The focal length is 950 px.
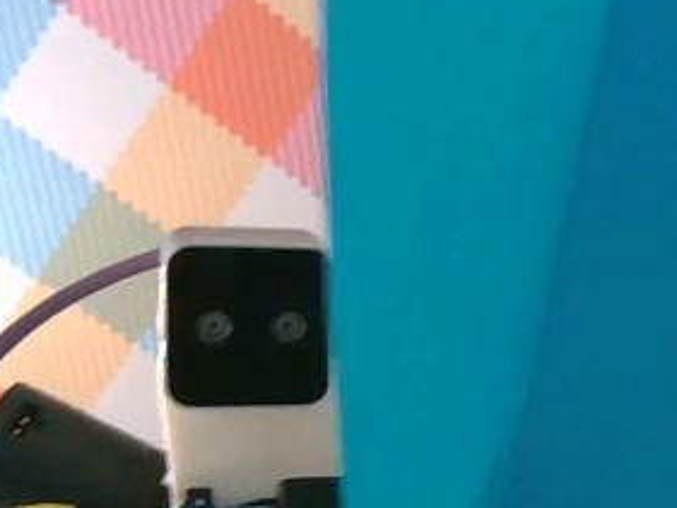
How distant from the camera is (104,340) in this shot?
69.8cm

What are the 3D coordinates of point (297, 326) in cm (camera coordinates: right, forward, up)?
(-1.0, 24.0, -1.9)

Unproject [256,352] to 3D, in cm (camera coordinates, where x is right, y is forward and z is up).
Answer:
(-2.0, 23.9, -2.5)

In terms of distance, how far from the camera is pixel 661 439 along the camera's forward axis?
137 millimetres

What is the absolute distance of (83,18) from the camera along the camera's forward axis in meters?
0.673

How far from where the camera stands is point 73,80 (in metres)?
0.679

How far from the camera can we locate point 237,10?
682mm

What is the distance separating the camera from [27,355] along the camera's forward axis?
27.42 inches

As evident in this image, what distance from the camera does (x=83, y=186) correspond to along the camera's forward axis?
68.9cm

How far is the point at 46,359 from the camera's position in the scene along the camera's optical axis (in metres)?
0.698

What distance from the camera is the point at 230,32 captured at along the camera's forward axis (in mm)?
684
